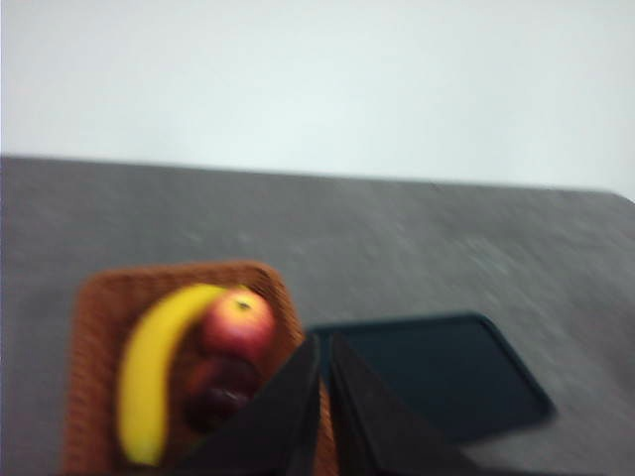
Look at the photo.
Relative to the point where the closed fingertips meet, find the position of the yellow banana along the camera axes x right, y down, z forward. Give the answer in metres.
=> -0.150, 0.050, 0.296
